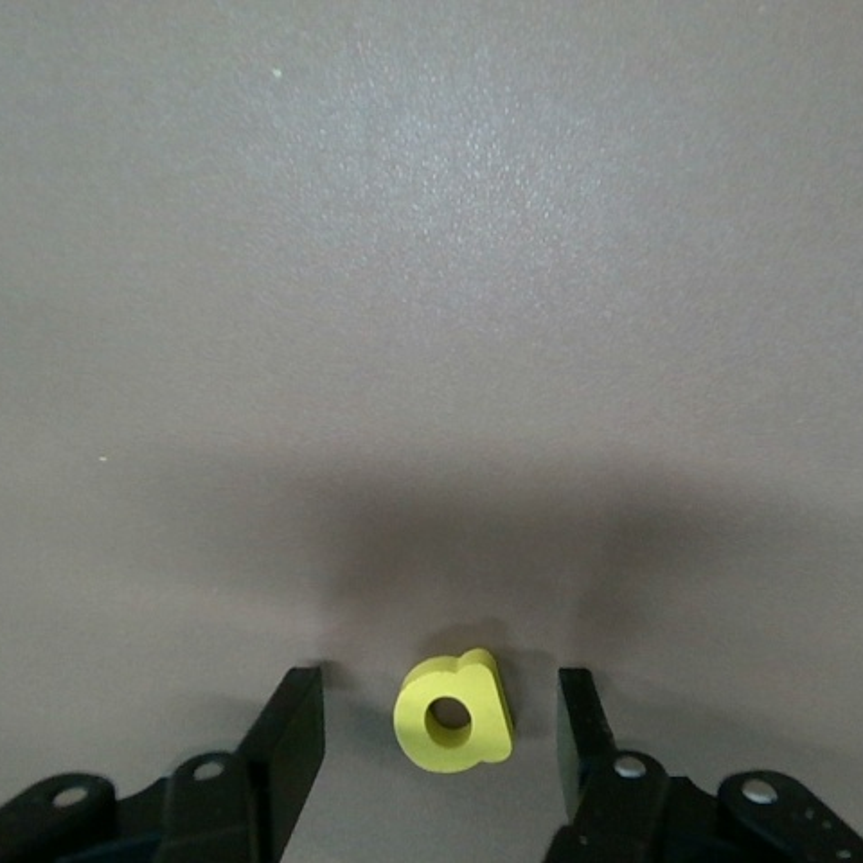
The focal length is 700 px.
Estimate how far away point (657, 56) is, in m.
0.143
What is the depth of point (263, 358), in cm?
15.3
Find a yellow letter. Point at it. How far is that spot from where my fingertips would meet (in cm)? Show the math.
Where the fingertips would meet: at (438, 702), depth: about 16.4 cm
Yellow letter: at (466, 678), depth: about 15.5 cm
Ahead = object depth - fingertip depth = 15.5 - 16.4 = -0.9 cm
Right of the fingertips: about 0.7 cm
Down from the fingertips: about -0.9 cm
Straight-line distance = sqrt(ahead^2 + right^2 + down^2) = sqrt((-0.9)^2 + 0.7^2 + (-0.9)^2) = 1.5 cm
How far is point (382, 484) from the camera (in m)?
0.156
